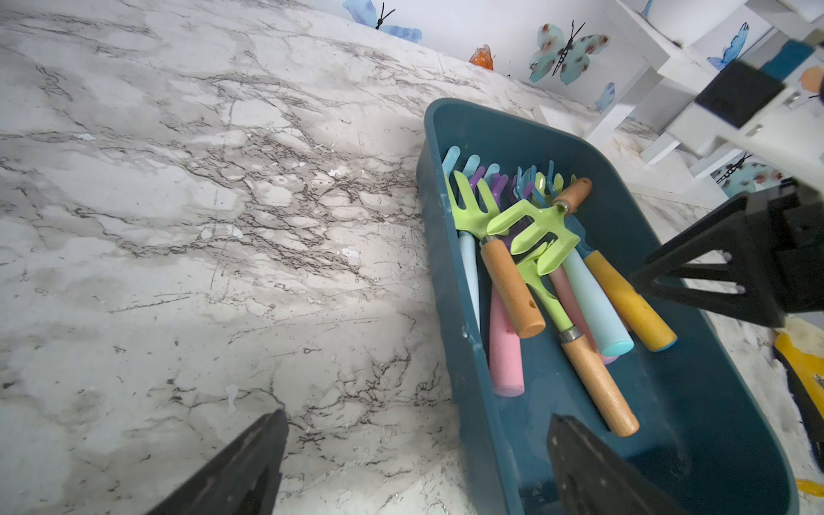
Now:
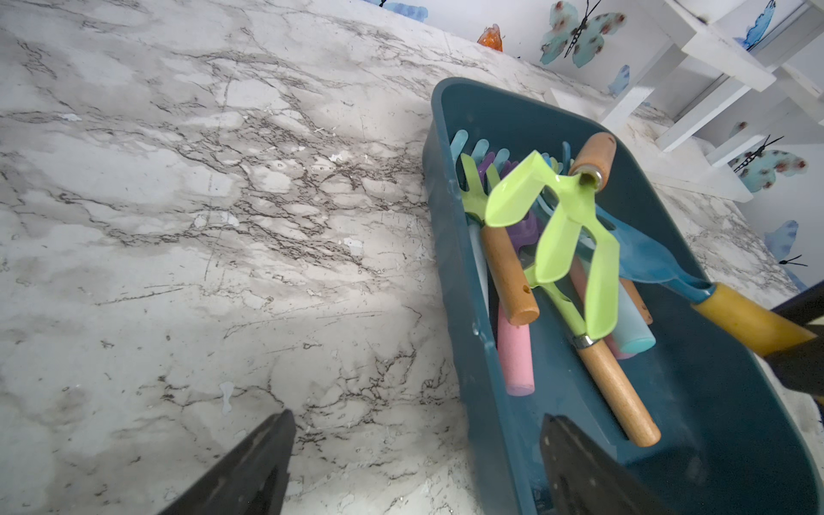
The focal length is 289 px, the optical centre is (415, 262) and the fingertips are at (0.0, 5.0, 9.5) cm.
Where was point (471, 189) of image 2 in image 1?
[463, 200]
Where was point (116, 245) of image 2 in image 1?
[127, 256]
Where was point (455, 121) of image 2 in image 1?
[448, 138]
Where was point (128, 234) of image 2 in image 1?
[138, 246]
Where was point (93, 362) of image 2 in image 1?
[107, 366]
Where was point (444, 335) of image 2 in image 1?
[437, 340]
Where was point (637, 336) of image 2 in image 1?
[617, 339]
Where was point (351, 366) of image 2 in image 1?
[349, 369]
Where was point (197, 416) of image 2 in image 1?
[203, 417]
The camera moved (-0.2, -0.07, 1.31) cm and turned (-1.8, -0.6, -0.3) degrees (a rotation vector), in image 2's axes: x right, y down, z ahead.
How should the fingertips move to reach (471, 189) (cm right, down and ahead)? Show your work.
Same point in image 1: (463, 200)
Lens distortion: small
Corrected for the turn = (463, 200) rotated by (1.8, 0.6, 0.3) degrees = (467, 191)
Shift in x = 467 - 471 = -4 px, too small to triangulate
Estimated depth: about 27.4 cm
Right of the camera: about 5.2 cm
Down from the camera: about -6.5 cm
Offset = (right, down, depth) - fingertips = (5.2, -6.5, 27.4) - (0.0, 5.0, 9.5) = (5.2, -11.5, 17.9) cm
Between the fingers? no
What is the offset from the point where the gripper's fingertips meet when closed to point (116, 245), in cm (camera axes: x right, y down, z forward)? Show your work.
Same point in image 1: (127, 256)
Lens distortion: small
Corrected for the turn = (127, 256) rotated by (1.8, 0.6, 0.3) degrees = (133, 246)
Shift in x = 133 - 116 = 17 px
Pixels from centre = 133 - 415 = -282 px
Depth = (focal length * move right - pixels from centre * move ahead) / shift = (289 * (-0.2) - (-282) * 1.31) / 17 = (-57.8 - (-369.42)) / 17 = 311.62 / 17 = 18.3 cm
Right of the camera: about -19.1 cm
Down from the camera: about -1.0 cm
Offset = (right, down, depth) - fingertips = (-19.1, -1.0, 18.3) - (0.0, 5.0, 9.5) = (-19.1, -6.0, 8.8) cm
Between the fingers? no
